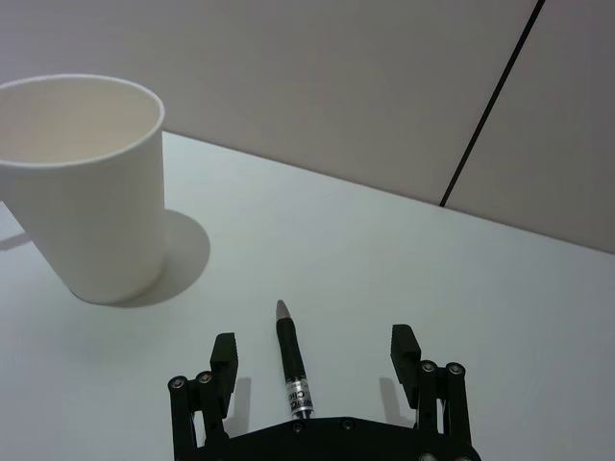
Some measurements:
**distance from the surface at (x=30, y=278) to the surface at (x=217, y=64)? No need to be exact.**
227 millimetres

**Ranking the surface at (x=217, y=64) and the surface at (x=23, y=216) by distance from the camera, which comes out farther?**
the surface at (x=217, y=64)

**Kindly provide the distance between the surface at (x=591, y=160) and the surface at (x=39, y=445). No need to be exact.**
423 millimetres

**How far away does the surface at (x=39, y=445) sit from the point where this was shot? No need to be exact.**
206 millimetres

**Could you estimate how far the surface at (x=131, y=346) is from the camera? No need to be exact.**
247 millimetres

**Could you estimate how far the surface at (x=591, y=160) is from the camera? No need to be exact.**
300 millimetres

